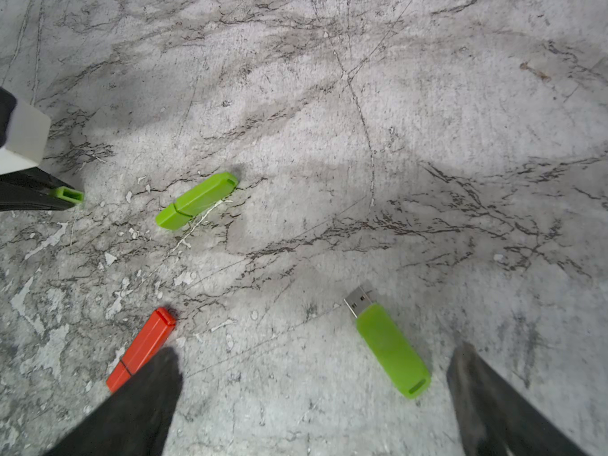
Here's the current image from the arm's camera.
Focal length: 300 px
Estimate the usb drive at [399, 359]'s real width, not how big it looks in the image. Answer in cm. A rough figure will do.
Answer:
2
